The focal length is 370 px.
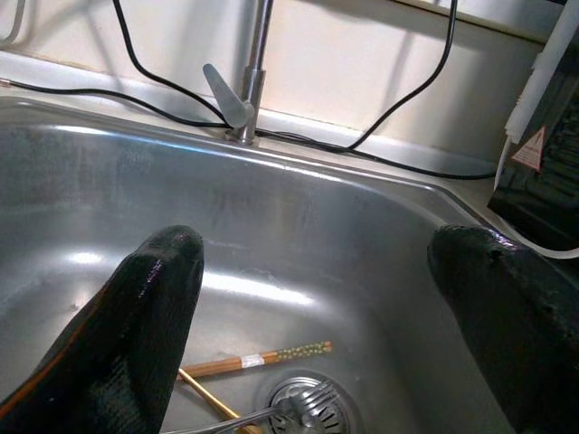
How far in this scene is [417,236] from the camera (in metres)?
0.391

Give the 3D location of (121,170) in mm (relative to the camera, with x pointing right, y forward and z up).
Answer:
(-190, 413, 46)

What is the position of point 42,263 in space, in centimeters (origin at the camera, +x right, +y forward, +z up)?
(-27.0, 39.8, -5.8)

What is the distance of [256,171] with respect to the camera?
429 mm

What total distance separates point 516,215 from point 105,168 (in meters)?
0.454

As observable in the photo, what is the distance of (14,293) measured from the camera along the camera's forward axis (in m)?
0.370

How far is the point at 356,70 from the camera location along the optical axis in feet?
1.619

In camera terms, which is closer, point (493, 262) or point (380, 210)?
point (493, 262)

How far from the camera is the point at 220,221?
0.447 m

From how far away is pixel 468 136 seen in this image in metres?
0.541

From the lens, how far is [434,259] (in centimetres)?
9.7

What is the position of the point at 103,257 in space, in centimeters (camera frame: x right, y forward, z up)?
(-22.1, 43.2, -5.5)

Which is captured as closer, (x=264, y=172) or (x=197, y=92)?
(x=264, y=172)

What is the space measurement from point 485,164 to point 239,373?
0.462m

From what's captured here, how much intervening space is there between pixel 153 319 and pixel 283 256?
1.332 feet

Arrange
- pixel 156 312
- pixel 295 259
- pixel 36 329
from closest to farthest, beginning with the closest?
pixel 156 312, pixel 36 329, pixel 295 259

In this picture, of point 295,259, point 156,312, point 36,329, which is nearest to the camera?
point 156,312

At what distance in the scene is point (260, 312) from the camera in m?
0.456

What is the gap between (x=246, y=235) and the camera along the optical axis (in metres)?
0.456

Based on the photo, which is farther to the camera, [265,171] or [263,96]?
[263,96]

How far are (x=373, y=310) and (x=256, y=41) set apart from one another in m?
0.346

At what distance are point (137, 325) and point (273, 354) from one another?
0.376 metres

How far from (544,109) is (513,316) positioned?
403 mm
